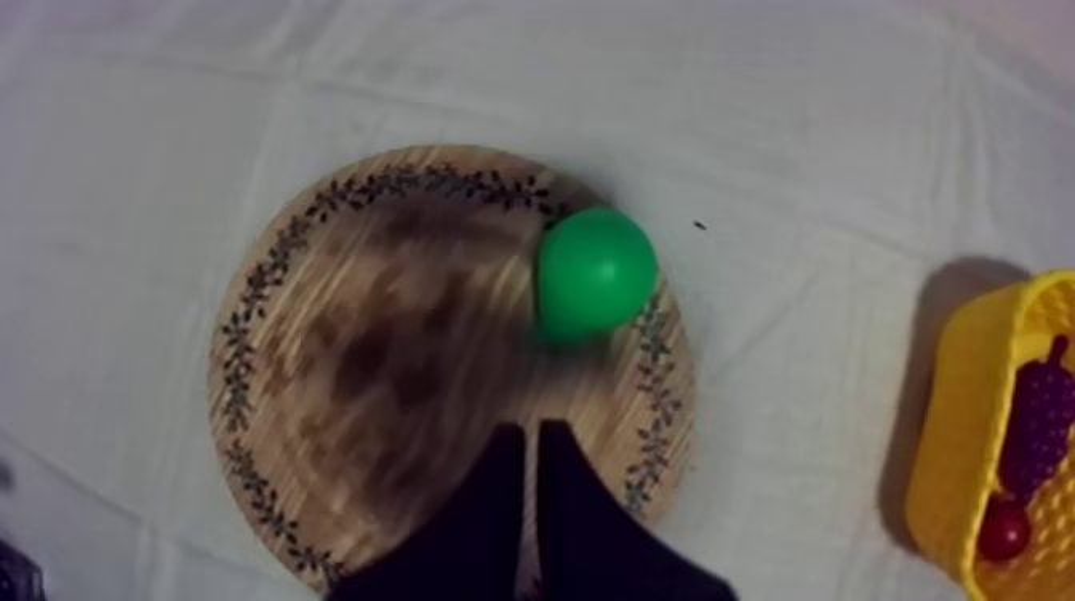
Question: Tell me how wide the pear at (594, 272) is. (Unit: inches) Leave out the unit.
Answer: 2.5

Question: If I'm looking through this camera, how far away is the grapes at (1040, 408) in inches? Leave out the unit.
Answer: 13.5

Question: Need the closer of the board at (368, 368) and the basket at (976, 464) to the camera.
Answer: basket

